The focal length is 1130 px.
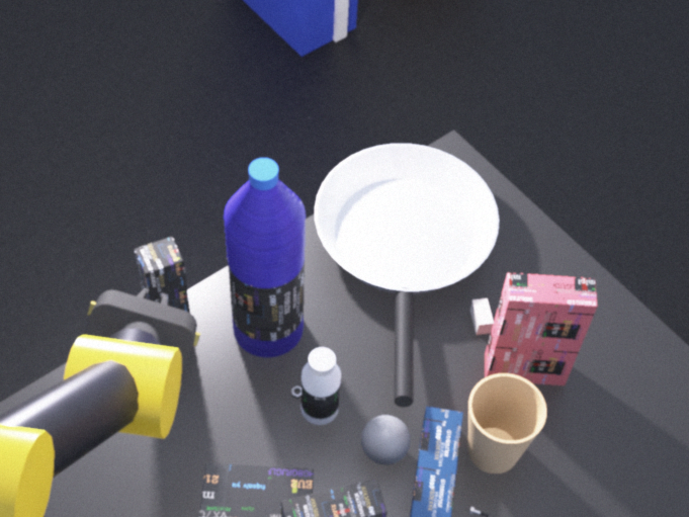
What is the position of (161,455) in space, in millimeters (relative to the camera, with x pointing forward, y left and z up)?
(1317, 212, -229)

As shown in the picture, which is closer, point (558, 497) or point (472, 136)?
point (558, 497)

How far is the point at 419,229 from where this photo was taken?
1.51 m

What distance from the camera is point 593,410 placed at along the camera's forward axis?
137.3cm

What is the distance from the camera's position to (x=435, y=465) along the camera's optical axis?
50.26 inches

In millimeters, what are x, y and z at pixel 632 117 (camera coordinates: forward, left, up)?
(2731, -696, 340)

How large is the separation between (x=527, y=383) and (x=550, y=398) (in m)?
0.12

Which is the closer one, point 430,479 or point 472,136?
point 430,479

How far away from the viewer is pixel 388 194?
1.54 m

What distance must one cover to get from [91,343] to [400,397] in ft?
1.46

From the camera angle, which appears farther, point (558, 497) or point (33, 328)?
point (33, 328)

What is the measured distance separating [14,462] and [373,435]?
2.039ft

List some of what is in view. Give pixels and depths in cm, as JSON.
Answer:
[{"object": "pan", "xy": [406, 230], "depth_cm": 151.2}, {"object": "block", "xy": [482, 316], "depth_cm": 141.5}, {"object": "cup", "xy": [503, 419], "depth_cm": 133.3}, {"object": "bottle", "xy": [266, 262], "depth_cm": 122.8}]

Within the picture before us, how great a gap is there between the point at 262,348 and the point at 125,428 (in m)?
0.45

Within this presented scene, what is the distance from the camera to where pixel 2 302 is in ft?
7.75

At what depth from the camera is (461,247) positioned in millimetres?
1499

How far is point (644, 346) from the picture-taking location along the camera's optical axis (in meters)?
1.43

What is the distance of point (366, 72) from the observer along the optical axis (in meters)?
2.78
